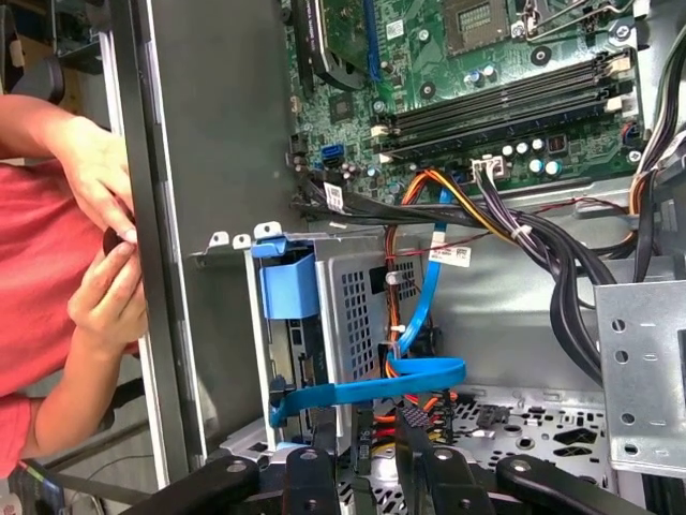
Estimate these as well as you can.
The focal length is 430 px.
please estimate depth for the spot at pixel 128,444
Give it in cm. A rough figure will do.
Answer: 133 cm.
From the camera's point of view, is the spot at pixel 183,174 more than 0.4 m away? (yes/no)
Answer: No.
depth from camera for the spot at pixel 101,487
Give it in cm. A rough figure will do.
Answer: 83 cm.
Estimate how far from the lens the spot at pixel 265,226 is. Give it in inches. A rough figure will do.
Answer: 8 in.
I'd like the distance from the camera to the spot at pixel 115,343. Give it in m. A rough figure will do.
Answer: 0.51 m.
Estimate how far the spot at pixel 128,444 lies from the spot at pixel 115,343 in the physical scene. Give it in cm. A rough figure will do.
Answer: 103 cm.
